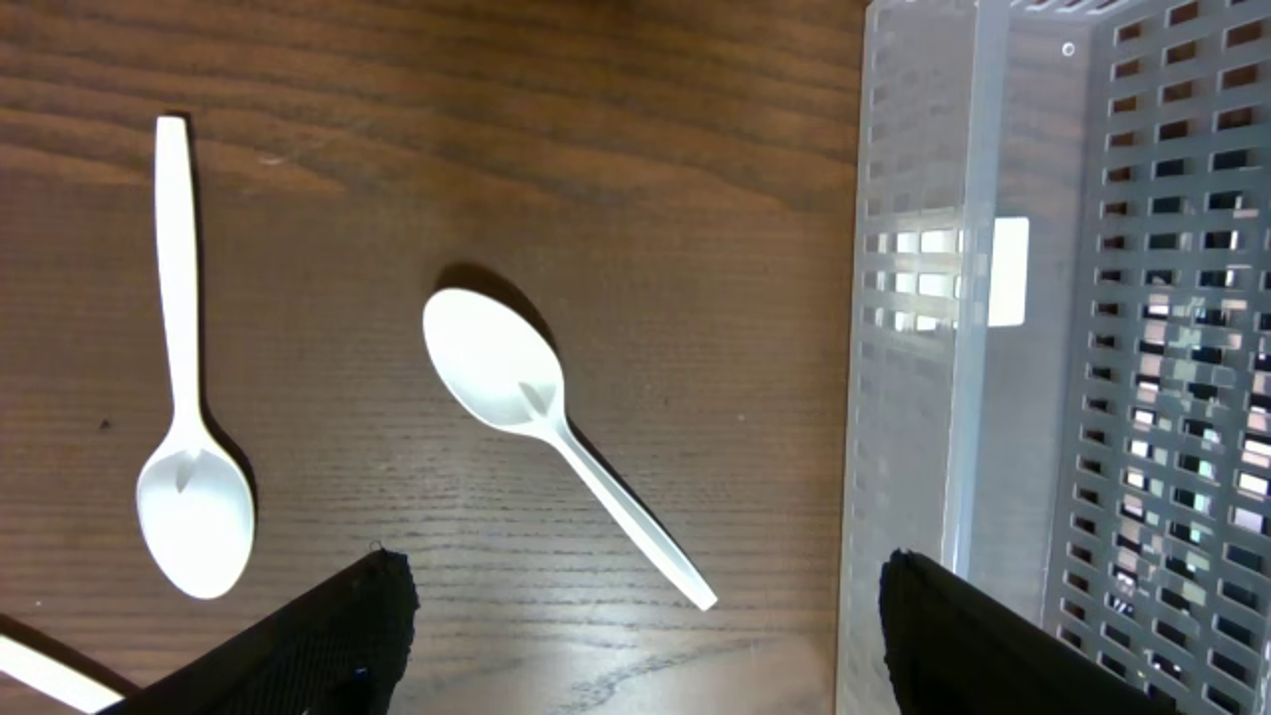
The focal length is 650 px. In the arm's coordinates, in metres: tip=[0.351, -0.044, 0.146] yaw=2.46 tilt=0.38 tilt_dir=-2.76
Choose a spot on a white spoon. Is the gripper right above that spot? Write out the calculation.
White spoon: pixel (497, 364)
Spot straight below the gripper: (560, 400)
Error right in the picture ≈ -0.023 m
Error up in the picture ≈ 0.015 m
Picture right, in the arm's axes = (cos(yaw), sin(yaw)) = (cos(2.46), sin(2.46)) = (-0.777, 0.630)
Picture up, in the arm's axes = (-sin(yaw), cos(yaw)) = (-0.630, -0.777)
Move = error right × picture right + error up × picture up = -0.023 × (-0.777, 0.630) + 0.015 × (-0.630, -0.777) = (0.008, -0.026) m
New position = tip + move = (0.351, -0.044) + (0.008, -0.026) = (0.359, -0.070) m
Length of the move = √(0.008² + (-0.026)²) = 0.027 m
Lined up (within 0.02 m)? 0.027 ≥ 0.02, so no
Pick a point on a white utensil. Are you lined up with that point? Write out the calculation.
White utensil: pixel (32, 668)
Spot straight below the gripper: (560, 400)
Error right in the picture ≈ -0.185 m
Error up in the picture ≈ -0.094 m
Picture right, in the arm's axes = (cos(yaw), sin(yaw)) = (cos(2.46), sin(2.46)) = (-0.777, 0.630)
Picture up, in the arm's axes = (-sin(yaw), cos(yaw)) = (-0.630, -0.777)
Move = error right × picture right + error up × picture up = -0.185 × (-0.777, 0.630) + (-0.094) × (-0.630, -0.777) = (0.203, -0.044) m
New position = tip + move = (0.351, -0.044) + (0.203, -0.044) = (0.554, -0.088) m
Length of the move = √(0.203² + (-0.044)²) = 0.208 m
Lined up (within 0.02 m)? 0.208 ≥ 0.02, so no
